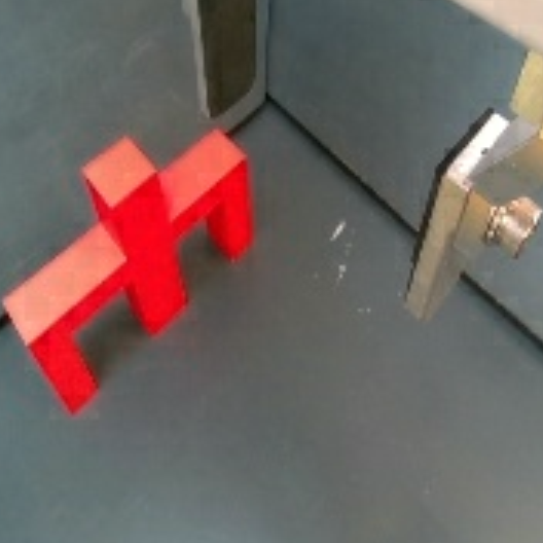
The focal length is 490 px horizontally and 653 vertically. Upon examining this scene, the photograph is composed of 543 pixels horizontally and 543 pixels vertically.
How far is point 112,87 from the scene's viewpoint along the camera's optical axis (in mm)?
371

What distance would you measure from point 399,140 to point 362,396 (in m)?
0.16

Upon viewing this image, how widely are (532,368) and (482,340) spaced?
0.03 metres

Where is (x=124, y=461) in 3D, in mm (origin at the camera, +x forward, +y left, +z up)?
(298, 90, -87)

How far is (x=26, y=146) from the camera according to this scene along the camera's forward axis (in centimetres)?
34.2

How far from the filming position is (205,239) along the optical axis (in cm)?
37.8

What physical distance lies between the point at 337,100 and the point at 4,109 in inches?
9.84

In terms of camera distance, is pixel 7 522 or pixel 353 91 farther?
pixel 353 91

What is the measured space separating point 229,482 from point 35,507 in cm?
11.5

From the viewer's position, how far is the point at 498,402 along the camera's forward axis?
307 mm

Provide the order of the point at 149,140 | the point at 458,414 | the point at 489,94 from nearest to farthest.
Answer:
1. the point at 458,414
2. the point at 489,94
3. the point at 149,140

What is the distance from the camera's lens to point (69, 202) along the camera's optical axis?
0.36 metres

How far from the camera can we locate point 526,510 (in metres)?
0.28

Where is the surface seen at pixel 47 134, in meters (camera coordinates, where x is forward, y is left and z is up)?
(0.349, 0.160, 0.074)

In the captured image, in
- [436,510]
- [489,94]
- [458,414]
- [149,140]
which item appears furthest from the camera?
[149,140]

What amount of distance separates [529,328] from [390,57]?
18.6 cm

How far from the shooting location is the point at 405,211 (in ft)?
1.22

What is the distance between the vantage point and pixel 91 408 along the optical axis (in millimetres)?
315

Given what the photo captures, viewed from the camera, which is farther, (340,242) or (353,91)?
(353,91)

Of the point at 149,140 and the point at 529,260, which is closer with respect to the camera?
the point at 529,260

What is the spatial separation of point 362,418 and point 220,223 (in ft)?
0.47

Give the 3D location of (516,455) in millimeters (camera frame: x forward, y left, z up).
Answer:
(292, -152, -85)

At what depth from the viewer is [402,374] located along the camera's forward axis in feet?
1.05
